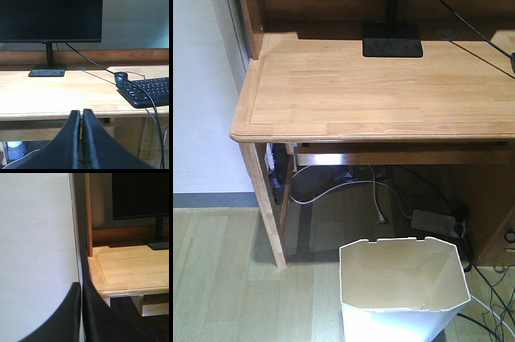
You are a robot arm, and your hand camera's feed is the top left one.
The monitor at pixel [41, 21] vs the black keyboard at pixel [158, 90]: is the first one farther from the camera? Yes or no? Yes
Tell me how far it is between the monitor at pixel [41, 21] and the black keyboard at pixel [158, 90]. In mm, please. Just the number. 575
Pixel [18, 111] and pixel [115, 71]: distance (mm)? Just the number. 537
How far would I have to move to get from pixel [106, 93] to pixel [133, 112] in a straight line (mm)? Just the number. 141
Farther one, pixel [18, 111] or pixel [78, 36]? pixel [78, 36]
